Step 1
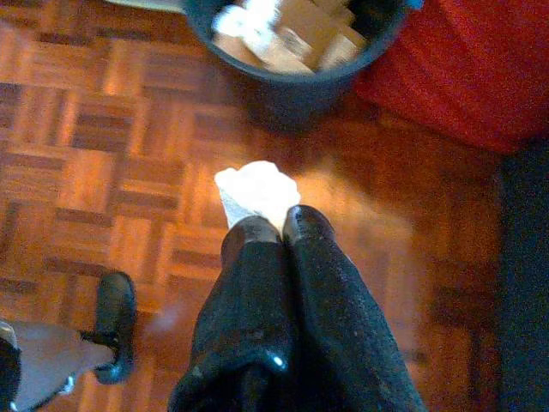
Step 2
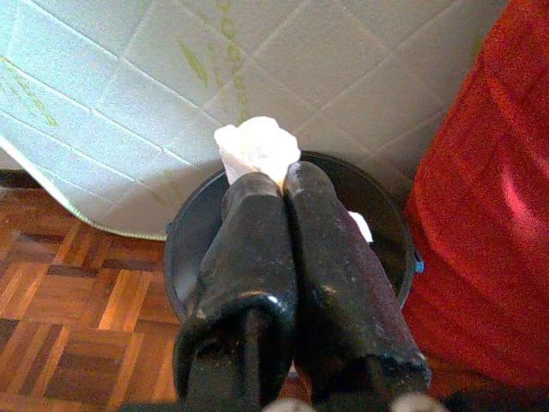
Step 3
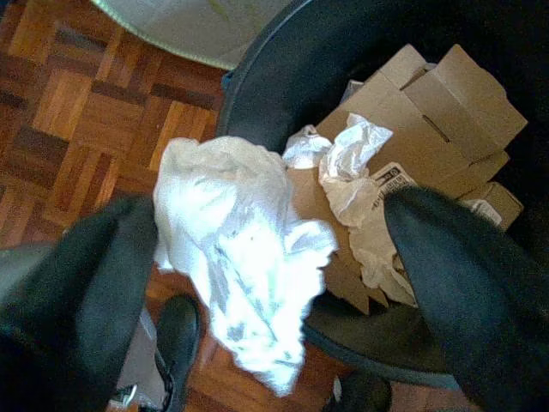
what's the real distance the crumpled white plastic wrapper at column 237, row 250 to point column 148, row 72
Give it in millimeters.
The distance of the crumpled white plastic wrapper at column 237, row 250 from point column 148, row 72 is about 644 mm.
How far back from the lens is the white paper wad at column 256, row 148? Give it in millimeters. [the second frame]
The camera sees the white paper wad at column 256, row 148 at a depth of 104 mm.
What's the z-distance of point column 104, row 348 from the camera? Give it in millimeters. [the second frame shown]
The distance between the lens and point column 104, row 348 is 674 mm.
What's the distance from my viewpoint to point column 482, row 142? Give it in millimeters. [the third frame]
The camera is separated from point column 482, row 142 by 312 mm.
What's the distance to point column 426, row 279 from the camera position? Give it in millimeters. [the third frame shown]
Point column 426, row 279 has a depth from the camera of 84 mm.
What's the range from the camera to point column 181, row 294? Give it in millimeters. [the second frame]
Looking through the camera, point column 181, row 294 is about 408 mm away.
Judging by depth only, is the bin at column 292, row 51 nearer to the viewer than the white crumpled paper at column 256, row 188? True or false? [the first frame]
False.
